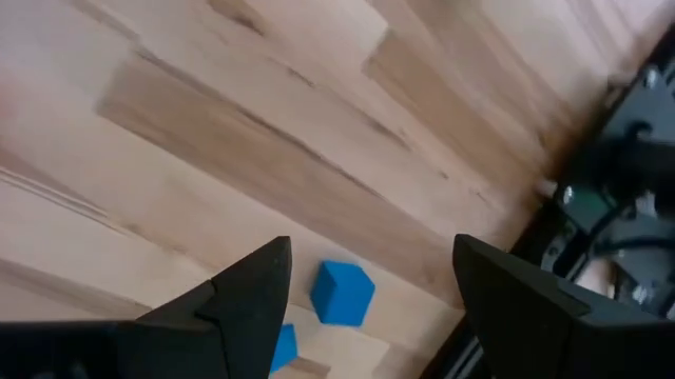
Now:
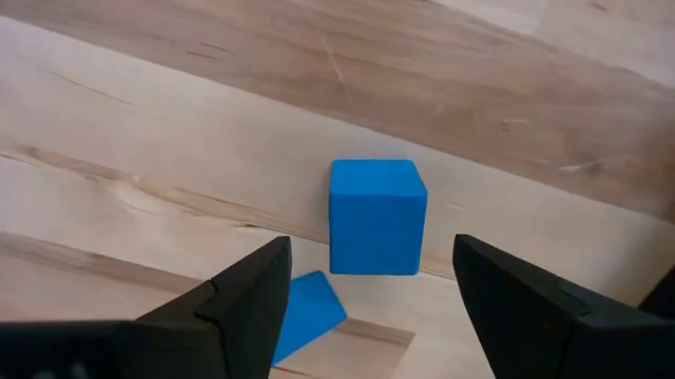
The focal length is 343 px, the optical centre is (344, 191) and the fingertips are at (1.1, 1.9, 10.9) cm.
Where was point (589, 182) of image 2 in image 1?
[428, 285]
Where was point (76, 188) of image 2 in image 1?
[157, 254]
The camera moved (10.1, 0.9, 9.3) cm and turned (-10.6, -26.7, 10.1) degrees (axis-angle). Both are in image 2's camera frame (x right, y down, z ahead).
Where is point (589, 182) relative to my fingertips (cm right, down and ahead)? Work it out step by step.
In image 1: (428, 285)
Lens distortion: small
Without the rotation = (428, 285) rotated by (10.6, 26.7, -10.1) degrees = (644, 199)
Parallax in x = 644 - 589 = 55 px
Pixels from centre = 644 - 344 = 300 px
Depth = (focal length * move right - pixels from centre * move ahead) / parallax = (343 * 10.1 - 300 * 9.3) / 55 = (3464.3 - 2790) / 55 = 674.3 / 55 = 12.3 cm
Right of the camera = (x - centre x) * depth / focal length = (589 - 344) * 12.3 / 343 = 8.8 cm
Down from the camera = (y - centre y) * depth / focal length = (182 - 191) * 12.3 / 343 = -0.3 cm
From the fingertips = (right, down, depth) - fingertips = (8.8, -0.3, 12.3) - (1.1, 1.9, 10.9) = (7.7, -2.2, 1.4) cm
Is that point where the fingertips would close? no
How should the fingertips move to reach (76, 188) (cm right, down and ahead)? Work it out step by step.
In image 1: (157, 254)
Lens distortion: small
Without the rotation = (157, 254) rotated by (10.6, 26.7, -10.1) degrees = (340, 200)
Parallax in x = 340 - 76 = 264 px
Pixels from centre = 340 - 344 = -4 px
Depth = (focal length * move right - pixels from centre * move ahead) / parallax = (343 * 10.1 - (-4) * 9.3) / 264 = (3464.3 - (-37.2)) / 264 = 3501.5 / 264 = 13.3 cm
Right of the camera = (x - centre x) * depth / focal length = (76 - 344) * 13.3 / 343 = -10.4 cm
Down from the camera = (y - centre y) * depth / focal length = (188 - 191) * 13.3 / 343 = -0.1 cm
From the fingertips = (right, down, depth) - fingertips = (-10.4, -0.1, 13.3) - (1.1, 1.9, 10.9) = (-11.5, -2.0, 2.4) cm
Is that point where the fingertips would close? no
